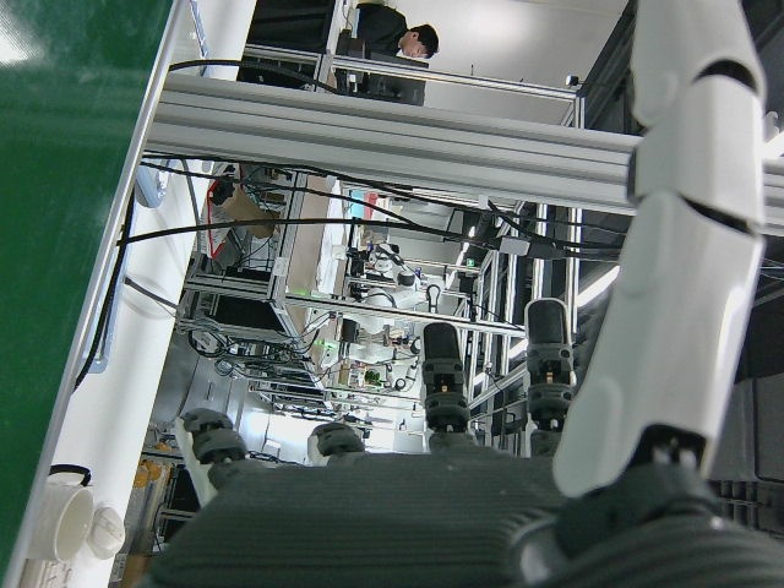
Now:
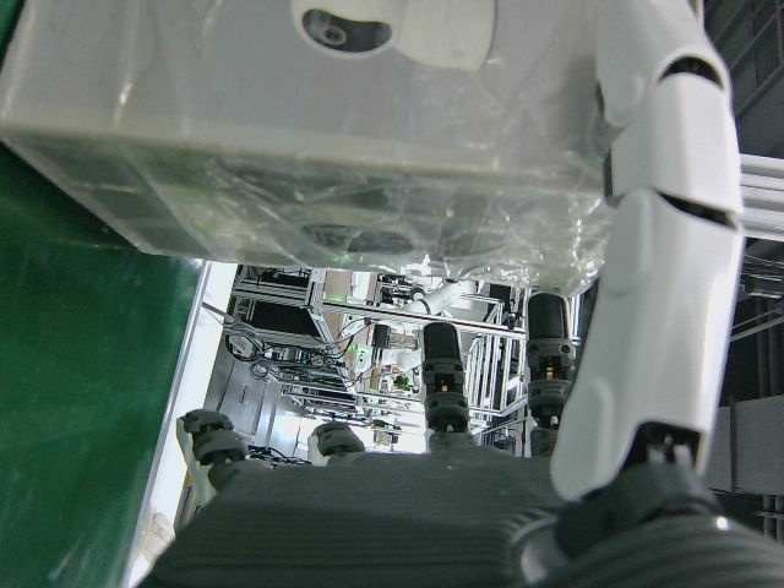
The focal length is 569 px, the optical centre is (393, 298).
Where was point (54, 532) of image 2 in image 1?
out of view
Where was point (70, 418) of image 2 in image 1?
out of view
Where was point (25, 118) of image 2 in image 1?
out of view
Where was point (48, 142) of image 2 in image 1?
out of view
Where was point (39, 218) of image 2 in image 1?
out of view
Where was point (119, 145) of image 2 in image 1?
out of view
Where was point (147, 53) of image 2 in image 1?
out of view
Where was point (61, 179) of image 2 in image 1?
out of view
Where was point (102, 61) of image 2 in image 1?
out of view
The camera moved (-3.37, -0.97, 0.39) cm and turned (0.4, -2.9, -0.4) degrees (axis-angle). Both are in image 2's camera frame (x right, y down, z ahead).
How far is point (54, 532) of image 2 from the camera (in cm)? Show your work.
Match in image 1: out of view, so can't triangulate
Depth by eye ≈ 17.5 cm
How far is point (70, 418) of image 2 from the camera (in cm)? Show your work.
Match in image 1: out of view, so can't triangulate
Depth by eye ≈ 17.4 cm
